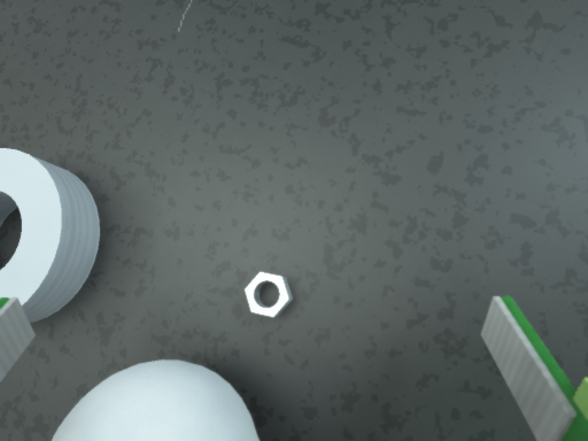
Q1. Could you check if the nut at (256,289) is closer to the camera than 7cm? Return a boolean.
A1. false

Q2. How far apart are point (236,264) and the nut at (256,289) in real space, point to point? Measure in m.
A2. 0.013m

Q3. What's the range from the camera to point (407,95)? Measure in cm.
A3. 13.6cm

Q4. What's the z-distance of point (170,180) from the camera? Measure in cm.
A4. 14.8cm

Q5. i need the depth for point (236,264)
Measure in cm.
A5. 13.7cm

